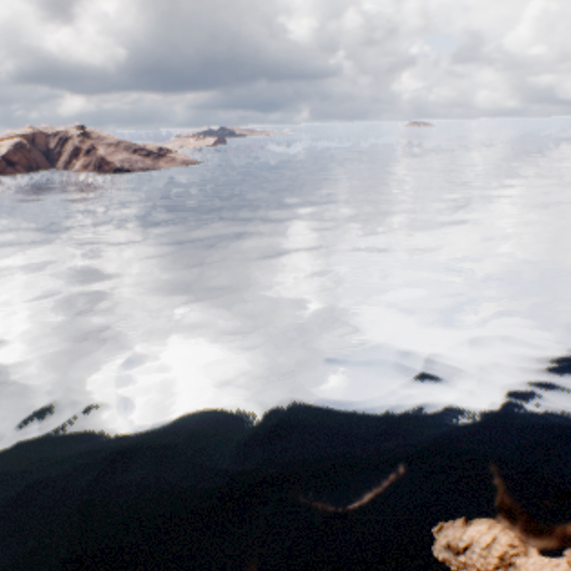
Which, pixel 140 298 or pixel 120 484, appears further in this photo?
pixel 140 298

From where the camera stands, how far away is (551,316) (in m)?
36.6

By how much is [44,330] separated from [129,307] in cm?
613

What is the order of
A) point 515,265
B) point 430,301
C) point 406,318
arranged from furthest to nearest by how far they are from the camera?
point 515,265, point 430,301, point 406,318

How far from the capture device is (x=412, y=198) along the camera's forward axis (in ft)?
271

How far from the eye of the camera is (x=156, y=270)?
47.0m

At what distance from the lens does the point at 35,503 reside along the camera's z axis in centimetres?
1836

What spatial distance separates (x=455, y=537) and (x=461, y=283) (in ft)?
91.5

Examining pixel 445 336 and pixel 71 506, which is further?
pixel 445 336

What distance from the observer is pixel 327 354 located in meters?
30.8

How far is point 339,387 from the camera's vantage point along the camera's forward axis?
27.3 m

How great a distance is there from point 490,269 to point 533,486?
2871 cm

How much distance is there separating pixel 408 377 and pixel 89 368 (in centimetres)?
1574

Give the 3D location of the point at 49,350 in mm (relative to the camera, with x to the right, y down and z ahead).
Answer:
(-13125, 3627, 30761)

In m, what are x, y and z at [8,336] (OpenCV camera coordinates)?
(-16.59, 3.03, 32.77)

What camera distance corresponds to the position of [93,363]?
2923 cm

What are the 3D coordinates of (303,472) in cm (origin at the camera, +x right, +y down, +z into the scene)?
(57, 664, 2070)

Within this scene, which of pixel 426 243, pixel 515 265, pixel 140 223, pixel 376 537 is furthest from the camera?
pixel 140 223

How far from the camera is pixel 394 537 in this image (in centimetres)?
1771

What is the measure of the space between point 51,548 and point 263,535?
6399 millimetres

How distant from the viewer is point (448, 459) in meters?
21.8

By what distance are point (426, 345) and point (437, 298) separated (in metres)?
8.73

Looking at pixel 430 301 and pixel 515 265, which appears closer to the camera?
pixel 430 301
